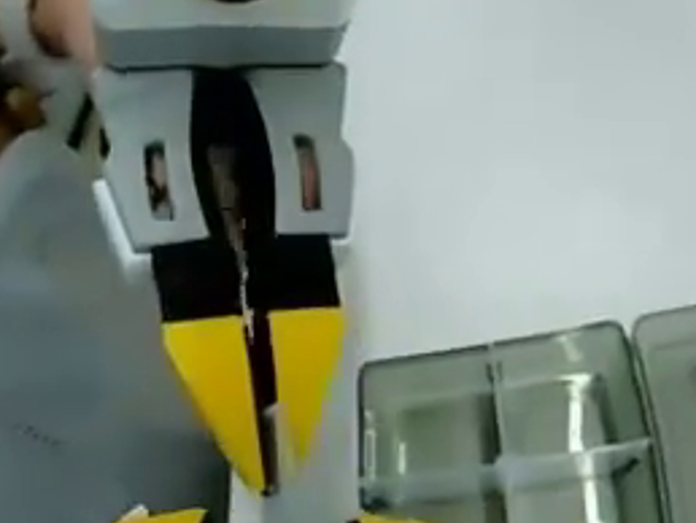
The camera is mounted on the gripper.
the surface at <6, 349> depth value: 0.242 metres
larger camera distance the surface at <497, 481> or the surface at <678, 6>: the surface at <678, 6>
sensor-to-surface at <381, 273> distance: 0.319 metres
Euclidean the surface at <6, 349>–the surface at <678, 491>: 0.307 metres
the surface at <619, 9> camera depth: 0.386 metres
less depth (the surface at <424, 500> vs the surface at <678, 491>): the surface at <678, 491>
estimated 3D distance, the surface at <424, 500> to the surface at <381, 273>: 0.128 metres
